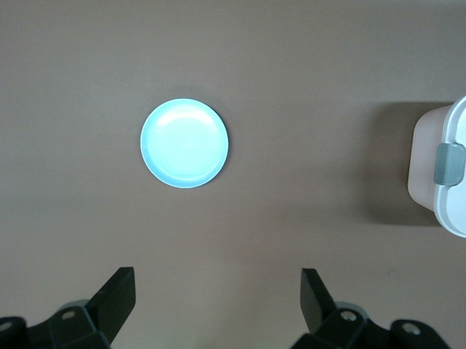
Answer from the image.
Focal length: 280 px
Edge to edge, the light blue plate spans 0.184 m.
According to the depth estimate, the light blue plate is 0.593 m from the camera.
